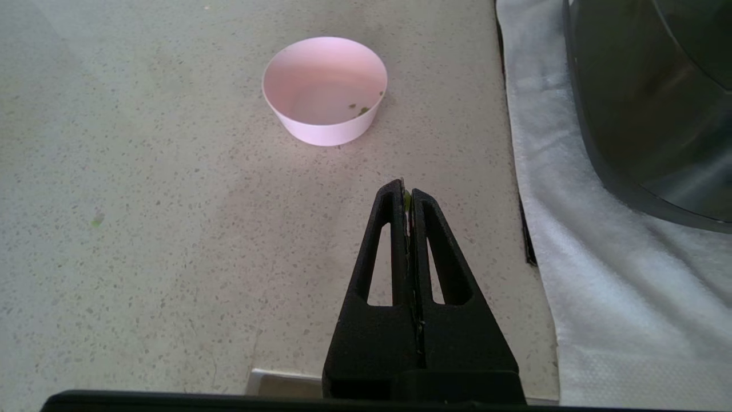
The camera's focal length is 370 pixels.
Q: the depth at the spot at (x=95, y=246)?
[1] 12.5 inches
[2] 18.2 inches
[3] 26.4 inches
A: [1]
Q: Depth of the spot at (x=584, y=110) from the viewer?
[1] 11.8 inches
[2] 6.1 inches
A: [1]
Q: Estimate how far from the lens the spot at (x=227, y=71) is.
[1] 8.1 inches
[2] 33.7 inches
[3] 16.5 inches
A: [3]
